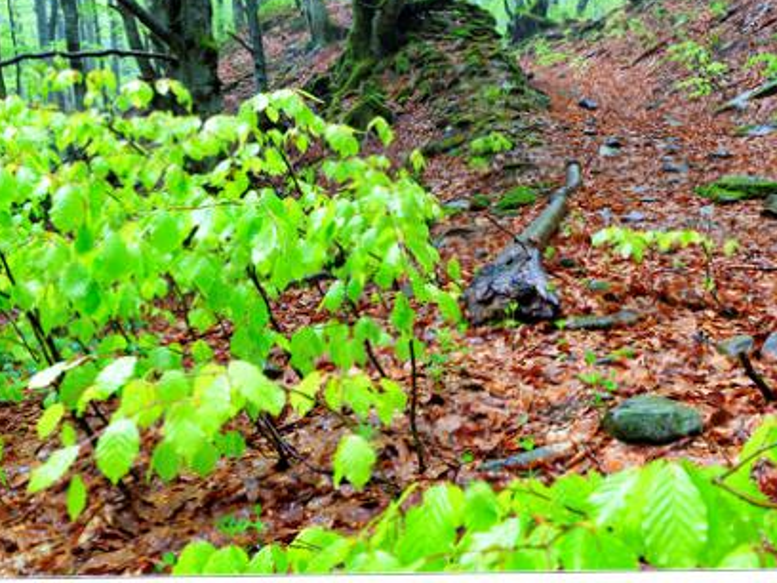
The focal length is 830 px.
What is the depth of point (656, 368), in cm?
304.2
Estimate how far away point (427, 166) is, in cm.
345.8
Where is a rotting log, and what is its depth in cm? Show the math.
Position in the image: (522, 267)
Opposite edges: (482, 322), (579, 166)
Size in pixels = √((579 − 482)² + (322 − 166)²) = 184 px
Actual size ≈ 75.1 cm
Depth = focal length × actual size ÷ size in pixels = 830 × 75.1 ÷ 184 = 338.8 cm
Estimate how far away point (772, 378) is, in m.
2.980
